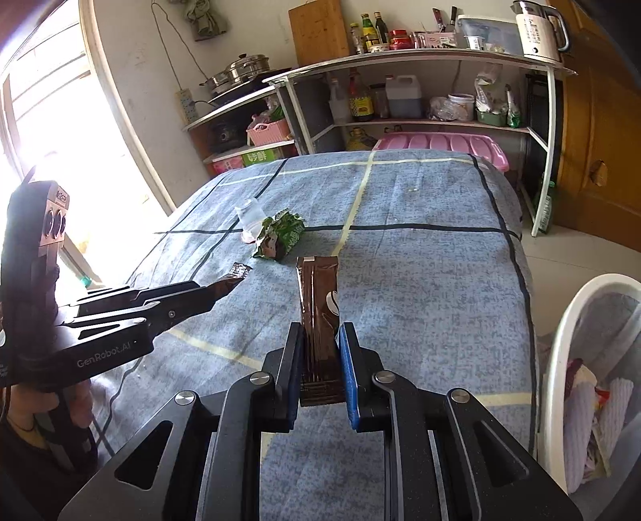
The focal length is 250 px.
Hey, which is nearer the camera, point x=310, y=82 or point x=525, y=289? Reply in plain English.
=> That would be point x=525, y=289.
How far is point x=270, y=415 from where the picture was taken? Reply in plain English.
=> Roughly 6.6 cm.
How far from the camera would you say point x=402, y=104 is? Reply in plain English.
=> 89.8 cm.
